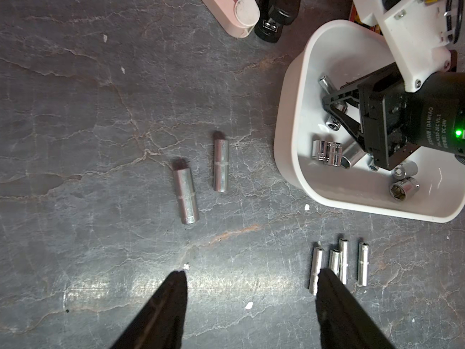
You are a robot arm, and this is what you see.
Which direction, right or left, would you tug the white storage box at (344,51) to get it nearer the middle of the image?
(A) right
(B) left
(B)
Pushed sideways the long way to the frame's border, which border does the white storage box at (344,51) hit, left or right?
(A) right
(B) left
(B)
